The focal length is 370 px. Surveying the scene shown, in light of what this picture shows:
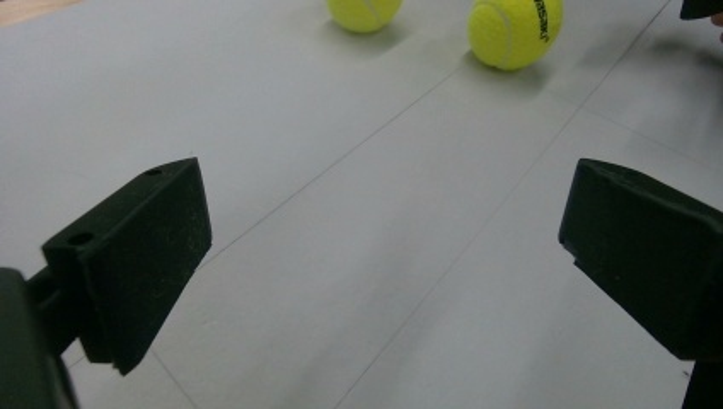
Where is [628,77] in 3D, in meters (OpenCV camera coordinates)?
(0.221, -0.105, 0.303)

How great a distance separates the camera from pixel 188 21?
12.57 inches

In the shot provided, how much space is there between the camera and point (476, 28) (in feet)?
0.894

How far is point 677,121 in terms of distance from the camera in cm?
27.0

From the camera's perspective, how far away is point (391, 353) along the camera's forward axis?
0.531ft

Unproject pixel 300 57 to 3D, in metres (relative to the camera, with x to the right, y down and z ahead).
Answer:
(-0.048, -0.118, 0.296)

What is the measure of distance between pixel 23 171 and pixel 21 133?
0.035 metres

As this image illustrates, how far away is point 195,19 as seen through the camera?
1.058 feet

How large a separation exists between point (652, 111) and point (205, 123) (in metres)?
0.324

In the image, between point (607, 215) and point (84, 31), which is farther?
point (84, 31)

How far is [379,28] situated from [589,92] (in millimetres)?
181

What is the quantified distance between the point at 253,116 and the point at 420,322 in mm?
172

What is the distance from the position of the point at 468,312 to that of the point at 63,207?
0.219 meters

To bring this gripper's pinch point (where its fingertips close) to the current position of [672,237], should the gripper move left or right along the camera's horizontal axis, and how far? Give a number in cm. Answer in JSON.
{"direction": "right", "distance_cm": 4.9}

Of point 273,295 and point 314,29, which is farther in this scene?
point 314,29

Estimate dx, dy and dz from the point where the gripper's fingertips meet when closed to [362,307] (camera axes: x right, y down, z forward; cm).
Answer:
(-0.4, 5.3, 6.6)

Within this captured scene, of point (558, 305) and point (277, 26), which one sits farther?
point (277, 26)

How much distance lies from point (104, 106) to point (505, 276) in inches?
10.81

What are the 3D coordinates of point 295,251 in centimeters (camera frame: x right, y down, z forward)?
(-3.3, 2.4, 19.0)

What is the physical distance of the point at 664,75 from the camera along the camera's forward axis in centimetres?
30.6

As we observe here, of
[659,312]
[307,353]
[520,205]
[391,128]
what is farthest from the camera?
[391,128]

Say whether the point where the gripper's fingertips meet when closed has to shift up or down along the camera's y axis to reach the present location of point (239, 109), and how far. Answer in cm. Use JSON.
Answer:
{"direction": "up", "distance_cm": 6.1}

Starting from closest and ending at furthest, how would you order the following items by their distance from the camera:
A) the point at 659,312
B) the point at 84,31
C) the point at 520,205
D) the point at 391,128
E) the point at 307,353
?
1. the point at 659,312
2. the point at 307,353
3. the point at 520,205
4. the point at 391,128
5. the point at 84,31

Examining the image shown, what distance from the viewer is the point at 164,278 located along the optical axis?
7.4 centimetres

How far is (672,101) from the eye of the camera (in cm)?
28.5

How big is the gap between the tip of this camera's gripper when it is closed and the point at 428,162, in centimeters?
13.3

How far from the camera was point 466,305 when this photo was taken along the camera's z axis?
17.7 centimetres
